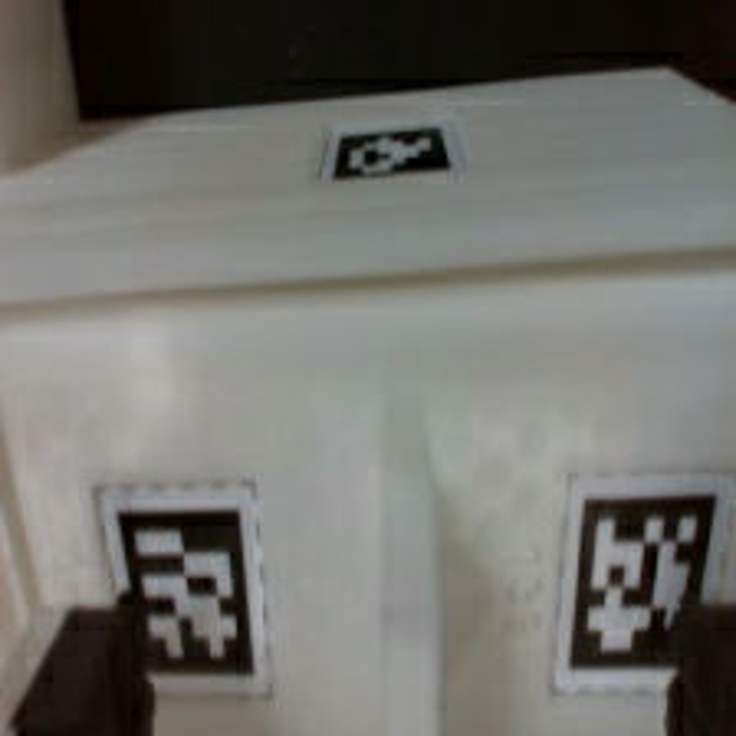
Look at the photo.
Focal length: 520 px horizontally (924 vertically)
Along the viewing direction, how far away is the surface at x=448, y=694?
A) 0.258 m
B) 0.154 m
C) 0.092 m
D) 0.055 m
C
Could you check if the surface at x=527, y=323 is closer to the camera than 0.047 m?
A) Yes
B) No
B
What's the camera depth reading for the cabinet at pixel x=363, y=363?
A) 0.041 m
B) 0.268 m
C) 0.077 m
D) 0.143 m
C
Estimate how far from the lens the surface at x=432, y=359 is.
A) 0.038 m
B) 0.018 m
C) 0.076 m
C
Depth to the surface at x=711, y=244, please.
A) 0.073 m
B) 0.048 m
A
